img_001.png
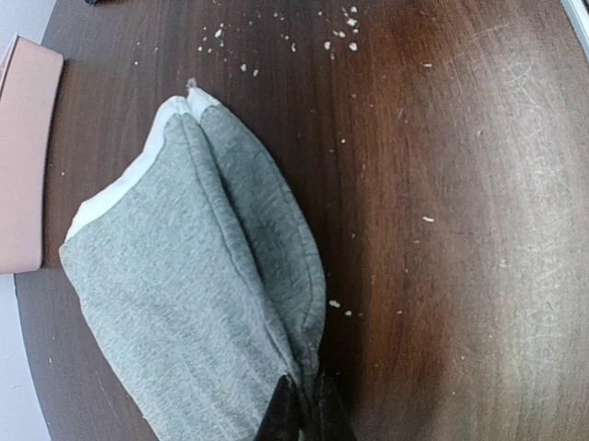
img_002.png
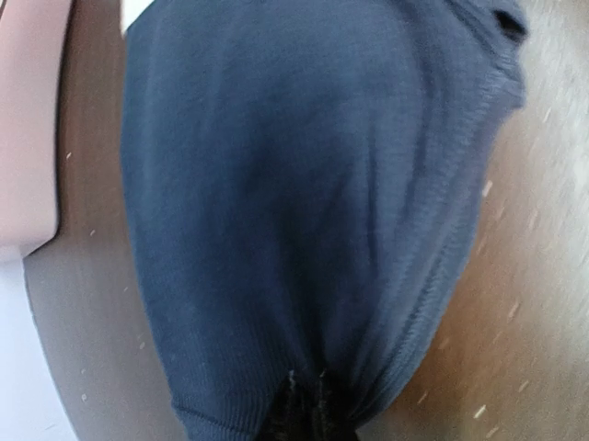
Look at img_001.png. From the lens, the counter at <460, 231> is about 10.6 cm away.
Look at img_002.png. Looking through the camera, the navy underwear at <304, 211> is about 9.4 cm away.
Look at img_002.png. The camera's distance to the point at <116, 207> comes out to 15.6 cm.
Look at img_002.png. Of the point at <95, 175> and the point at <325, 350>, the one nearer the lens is the point at <325, 350>.
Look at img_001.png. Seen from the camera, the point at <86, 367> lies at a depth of 23.7 cm.
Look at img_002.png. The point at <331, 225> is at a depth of 8.9 cm.
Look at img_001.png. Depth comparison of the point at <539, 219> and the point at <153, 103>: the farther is the point at <153, 103>.
